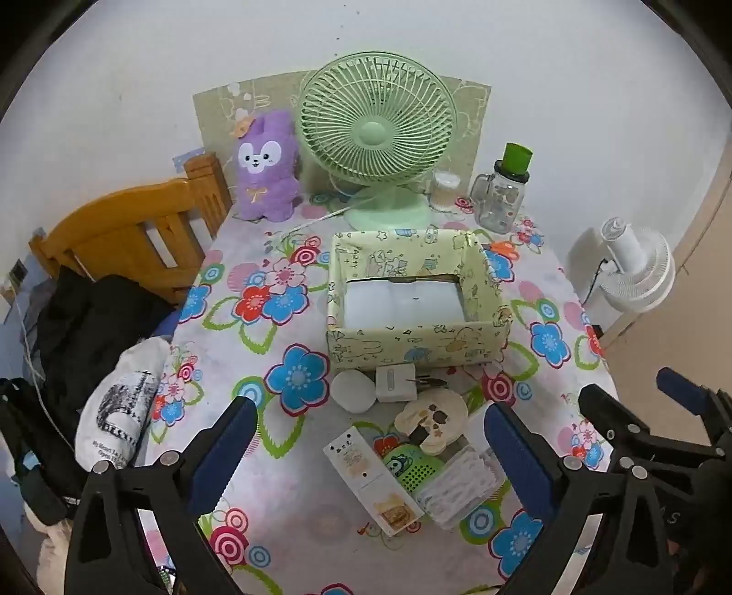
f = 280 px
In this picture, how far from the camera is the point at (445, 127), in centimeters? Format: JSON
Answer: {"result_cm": 29.9}
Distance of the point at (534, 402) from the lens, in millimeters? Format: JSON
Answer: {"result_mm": 319}
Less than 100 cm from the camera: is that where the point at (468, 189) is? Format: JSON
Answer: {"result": true}
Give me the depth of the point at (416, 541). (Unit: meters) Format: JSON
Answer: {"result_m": 0.230}
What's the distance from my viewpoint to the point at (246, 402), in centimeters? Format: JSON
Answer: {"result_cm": 10.1}
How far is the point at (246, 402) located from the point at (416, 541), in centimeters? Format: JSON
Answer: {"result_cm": 26.2}
